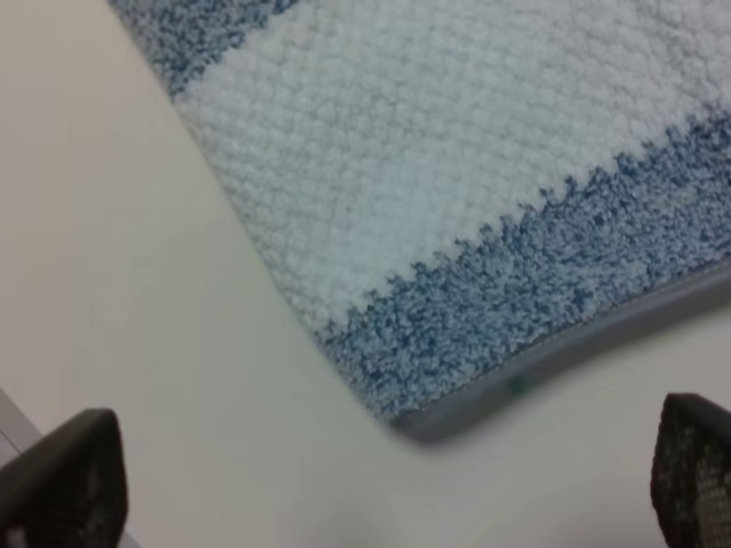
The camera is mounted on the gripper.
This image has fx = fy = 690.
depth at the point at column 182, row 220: 10in.
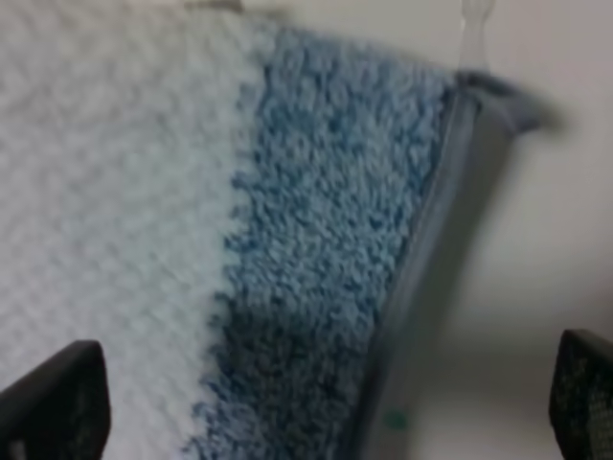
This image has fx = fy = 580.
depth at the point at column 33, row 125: 5in.
